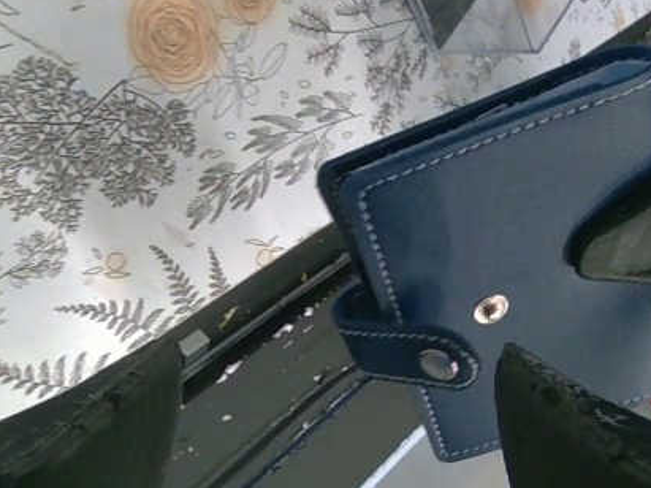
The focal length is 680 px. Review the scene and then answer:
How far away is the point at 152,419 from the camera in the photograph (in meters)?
0.121

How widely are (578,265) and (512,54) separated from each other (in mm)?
301

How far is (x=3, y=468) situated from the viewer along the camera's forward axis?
76mm

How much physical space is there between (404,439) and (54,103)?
0.902 ft

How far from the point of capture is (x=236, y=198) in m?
0.299

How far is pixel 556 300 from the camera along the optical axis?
0.169 m

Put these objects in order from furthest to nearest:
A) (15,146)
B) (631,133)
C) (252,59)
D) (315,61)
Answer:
(315,61) → (252,59) → (15,146) → (631,133)

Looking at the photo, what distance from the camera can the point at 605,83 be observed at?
0.139 meters

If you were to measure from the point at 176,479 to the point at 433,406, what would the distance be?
0.526 ft

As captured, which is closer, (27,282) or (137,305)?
(27,282)

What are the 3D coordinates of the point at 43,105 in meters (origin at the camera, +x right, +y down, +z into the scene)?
(-0.097, -0.047, 0.237)

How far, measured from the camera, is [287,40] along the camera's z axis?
0.305 meters

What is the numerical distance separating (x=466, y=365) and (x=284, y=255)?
17.2cm

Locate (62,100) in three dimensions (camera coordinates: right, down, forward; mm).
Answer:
(-92, -50, 241)

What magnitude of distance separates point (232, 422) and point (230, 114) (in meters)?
0.139

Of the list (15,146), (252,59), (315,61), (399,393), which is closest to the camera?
(15,146)

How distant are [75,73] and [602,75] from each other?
17.9 centimetres

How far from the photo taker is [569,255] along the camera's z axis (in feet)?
0.534

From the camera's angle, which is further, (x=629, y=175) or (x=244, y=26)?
(x=244, y=26)

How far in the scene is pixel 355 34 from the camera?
333 millimetres

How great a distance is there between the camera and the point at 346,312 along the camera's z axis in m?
0.172

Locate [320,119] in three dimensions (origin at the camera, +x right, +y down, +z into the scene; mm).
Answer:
(-2, -59, 326)

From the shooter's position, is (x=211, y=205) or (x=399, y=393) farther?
(x=399, y=393)
